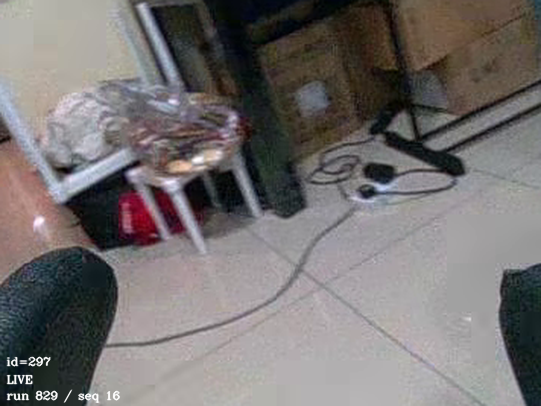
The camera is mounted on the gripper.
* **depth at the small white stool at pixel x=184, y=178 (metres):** 1.6
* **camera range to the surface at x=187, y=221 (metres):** 1.7
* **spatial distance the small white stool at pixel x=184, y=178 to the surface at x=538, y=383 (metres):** 1.6
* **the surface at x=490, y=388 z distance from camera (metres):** 1.0
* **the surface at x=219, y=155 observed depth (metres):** 1.6
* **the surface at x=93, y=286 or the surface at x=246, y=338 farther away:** surface at x=246, y=338
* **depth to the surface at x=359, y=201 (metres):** 1.7
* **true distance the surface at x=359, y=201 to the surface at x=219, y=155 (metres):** 0.4
